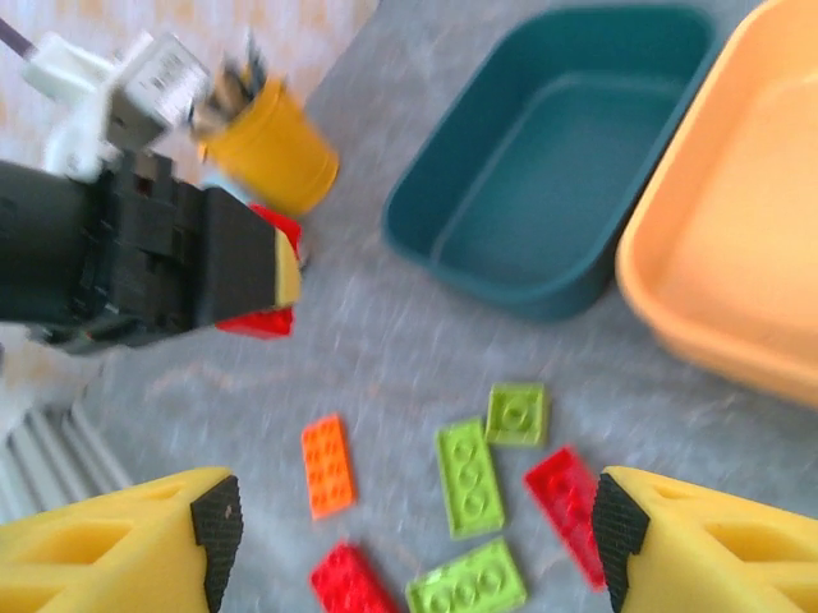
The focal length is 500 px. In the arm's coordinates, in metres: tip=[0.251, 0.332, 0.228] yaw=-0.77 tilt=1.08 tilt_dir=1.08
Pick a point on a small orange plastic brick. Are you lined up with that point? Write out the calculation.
Small orange plastic brick: at (327, 465)
Where the gripper would land if it went straight down: (607, 565)
Error right in the picture ≈ -0.175 m
Error up in the picture ≈ 0.068 m
Picture right, in the arm's axes = (cos(yaw), sin(yaw)) = (cos(-0.77), sin(-0.77)) = (0.718, -0.696)
Picture up, in the arm's axes = (-sin(yaw), cos(yaw)) = (0.696, 0.718)
Move = error right × picture right + error up × picture up = -0.175 × (0.718, -0.696) + 0.068 × (0.696, 0.718) = (-0.078, 0.171) m
Target = tip + move = (0.251, 0.332) + (-0.078, 0.171) = (0.173, 0.503) m
Distance to move = √((-0.078)² + 0.171²) = 0.188 m
Lined up (within 0.02 m)? 0.188 ≥ 0.02, so no
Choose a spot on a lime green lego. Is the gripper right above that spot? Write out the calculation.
Lime green lego: at (473, 498)
Where the gripper would land if it went straight down: (607, 565)
Error right in the picture ≈ -0.067 m
Error up in the picture ≈ 0.038 m
Picture right, in the arm's axes = (cos(yaw), sin(yaw)) = (cos(-0.77), sin(-0.77)) = (0.718, -0.696)
Picture up, in the arm's axes = (-sin(yaw), cos(yaw)) = (0.696, 0.718)
Move = error right × picture right + error up × picture up = -0.067 × (0.718, -0.696) + 0.038 × (0.696, 0.718) = (-0.022, 0.074) m
Target = tip + move = (0.251, 0.332) + (-0.022, 0.074) = (0.229, 0.406) m
Distance to move = √((-0.022)² + 0.074²) = 0.077 m
Lined up (within 0.02 m)? 0.077 ≥ 0.02, so no
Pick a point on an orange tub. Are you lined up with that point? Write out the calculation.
Orange tub: at (717, 258)
Where the gripper would land if it went straight down: (607, 565)
Error right in the picture ≈ 0.098 m
Error up in the picture ≈ 0.162 m
Picture right, in the arm's axes = (cos(yaw), sin(yaw)) = (cos(-0.77), sin(-0.77)) = (0.718, -0.696)
Picture up, in the arm's axes = (-sin(yaw), cos(yaw)) = (0.696, 0.718)
Move = error right × picture right + error up × picture up = 0.098 × (0.718, -0.696) + 0.162 × (0.696, 0.718) = (0.183, 0.048) m
Target = tip + move = (0.251, 0.332) + (0.183, 0.048) = (0.434, 0.380) m
Distance to move = √(0.183² + 0.048²) = 0.189 m
Lined up (within 0.02 m)? 0.189 ≥ 0.02, so no
